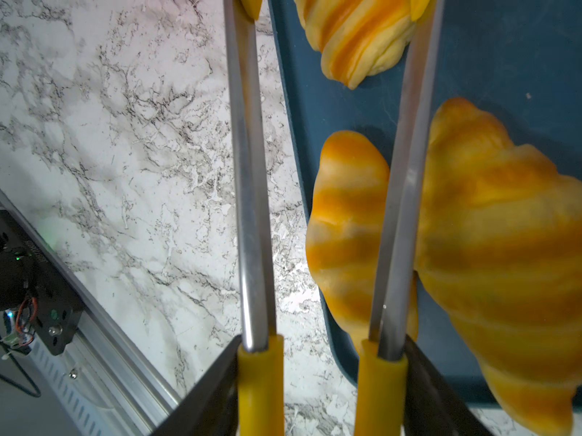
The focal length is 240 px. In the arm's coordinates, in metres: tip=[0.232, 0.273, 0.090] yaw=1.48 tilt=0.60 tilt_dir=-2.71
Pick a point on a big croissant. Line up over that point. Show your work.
Big croissant: at (510, 264)
Where the gripper would land: (346, 315)
Offset right in the picture: about 0.068 m
Offset up in the picture: about 0.032 m
Picture right, in the arm's axes = (cos(yaw), sin(yaw)) = (cos(1.48), sin(1.48)) = (0.091, 0.996)
Picture up, in the arm's axes = (-sin(yaw), cos(yaw)) = (-0.996, 0.091)
Move = offset right * picture right + offset up * picture up = 0.068 * (0.091, 0.996) + 0.032 * (-0.996, 0.091) = (-0.026, 0.071) m
Target = tip + move = (0.232, 0.273) + (-0.026, 0.071) = (0.206, 0.344) m
Length of the move = sqrt((-0.026)^2 + 0.071^2) = 0.076 m
Lined up before the move (within 0.02 m)? 0.076 >= 0.02, so no
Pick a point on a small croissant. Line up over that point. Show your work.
Small croissant: at (344, 227)
Where the gripper would land: (346, 315)
Offset right in the picture: about 0.000 m
Offset up in the picture: about 0.045 m
Picture right, in the arm's axes = (cos(yaw), sin(yaw)) = (cos(1.48), sin(1.48)) = (0.091, 0.996)
Picture up, in the arm's axes = (-sin(yaw), cos(yaw)) = (-0.996, 0.091)
Move = offset right * picture right + offset up * picture up = 0.000 * (0.091, 0.996) + 0.045 * (-0.996, 0.091) = (-0.045, 0.004) m
Target = tip + move = (0.232, 0.273) + (-0.045, 0.004) = (0.187, 0.277) m
Length of the move = sqrt((-0.045)^2 + 0.004^2) = 0.045 m
Lined up before the move (within 0.02 m)? 0.045 >= 0.02, so no
